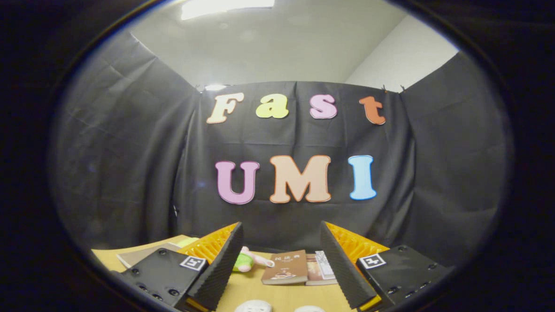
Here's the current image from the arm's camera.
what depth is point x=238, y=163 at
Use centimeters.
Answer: about 104.9 centimeters
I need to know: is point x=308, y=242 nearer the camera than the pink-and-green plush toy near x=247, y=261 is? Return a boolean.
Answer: false
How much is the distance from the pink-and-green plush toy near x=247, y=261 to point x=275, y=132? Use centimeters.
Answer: about 91.1 centimeters
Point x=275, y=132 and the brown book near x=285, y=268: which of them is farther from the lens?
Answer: point x=275, y=132
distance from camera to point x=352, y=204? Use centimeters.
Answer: about 81.9 centimeters
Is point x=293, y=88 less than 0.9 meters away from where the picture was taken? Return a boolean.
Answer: false
